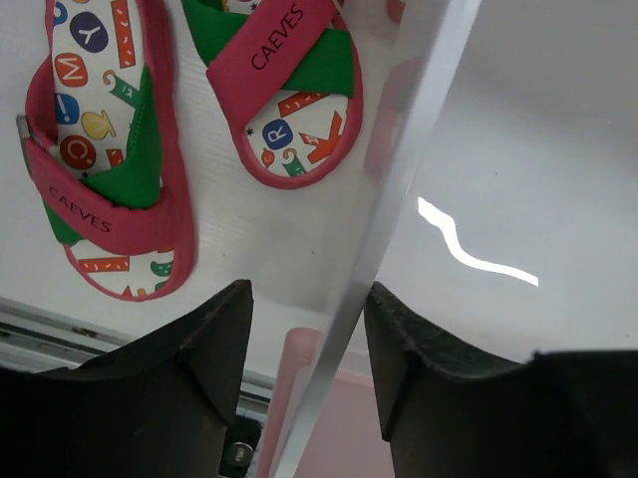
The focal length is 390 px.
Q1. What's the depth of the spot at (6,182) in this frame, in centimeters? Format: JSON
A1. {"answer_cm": 33.0}

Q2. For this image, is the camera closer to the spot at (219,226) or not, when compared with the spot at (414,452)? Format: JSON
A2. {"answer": false}

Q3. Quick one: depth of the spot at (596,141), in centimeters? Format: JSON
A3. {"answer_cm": 27.9}

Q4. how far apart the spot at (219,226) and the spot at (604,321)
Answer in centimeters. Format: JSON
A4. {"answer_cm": 37.7}

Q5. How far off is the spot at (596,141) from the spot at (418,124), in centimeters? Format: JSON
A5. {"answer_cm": 24.7}

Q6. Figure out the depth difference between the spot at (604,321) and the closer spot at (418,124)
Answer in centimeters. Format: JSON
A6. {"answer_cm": 26.5}

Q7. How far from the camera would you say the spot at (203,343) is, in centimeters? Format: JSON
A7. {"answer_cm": 9.1}

